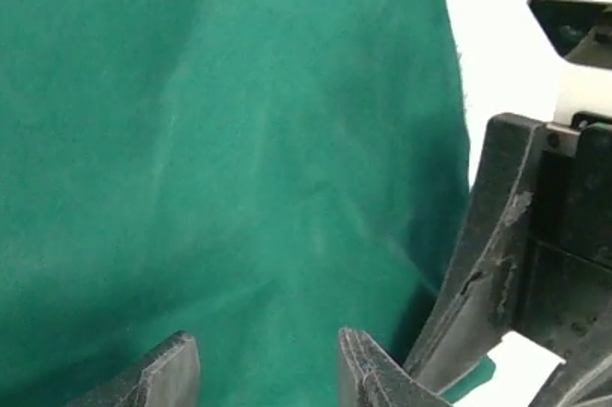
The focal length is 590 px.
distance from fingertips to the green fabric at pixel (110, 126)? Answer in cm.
7.0
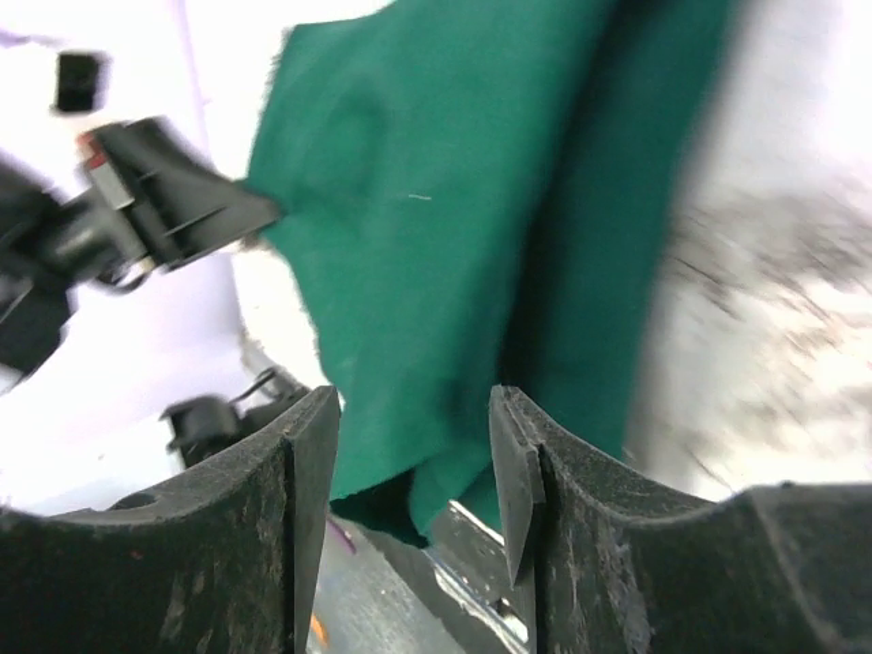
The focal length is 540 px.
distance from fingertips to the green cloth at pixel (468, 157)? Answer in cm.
7.8
